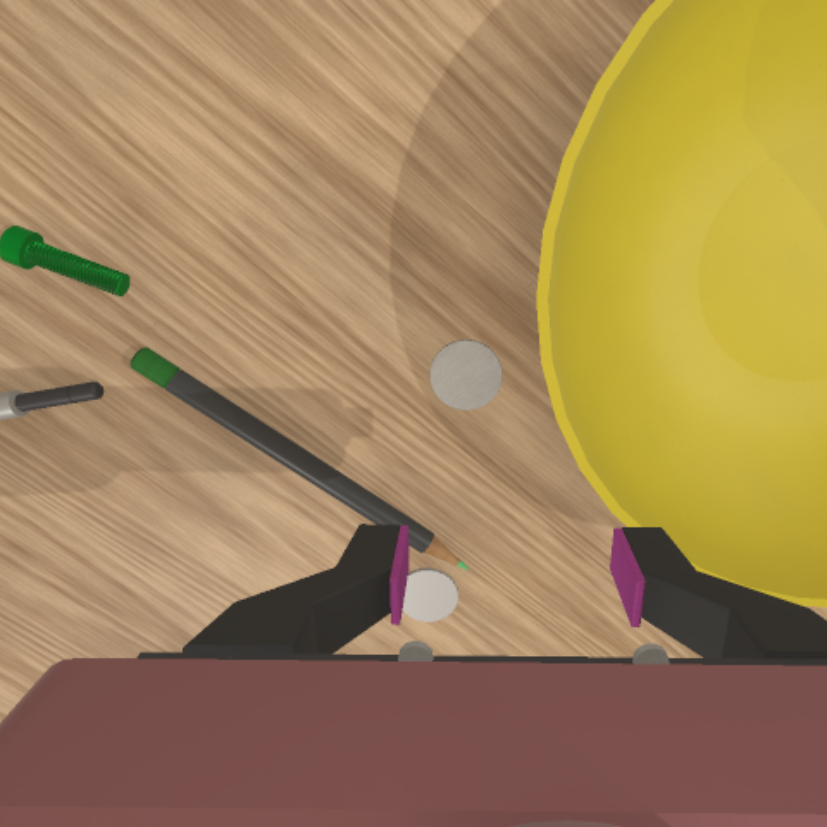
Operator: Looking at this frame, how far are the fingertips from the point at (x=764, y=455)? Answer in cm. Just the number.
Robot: 12.5
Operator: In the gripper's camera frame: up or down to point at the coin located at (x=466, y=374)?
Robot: up
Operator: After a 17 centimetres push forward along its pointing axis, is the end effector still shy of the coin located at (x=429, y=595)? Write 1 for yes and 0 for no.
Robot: 0
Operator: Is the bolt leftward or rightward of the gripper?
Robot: left
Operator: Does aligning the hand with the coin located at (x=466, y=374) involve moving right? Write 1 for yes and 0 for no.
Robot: 0
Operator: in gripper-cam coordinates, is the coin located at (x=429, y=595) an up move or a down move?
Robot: down
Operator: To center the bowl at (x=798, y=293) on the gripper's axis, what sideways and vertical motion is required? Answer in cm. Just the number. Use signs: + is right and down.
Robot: (10.0, -4.3)
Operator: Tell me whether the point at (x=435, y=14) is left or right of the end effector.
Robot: left
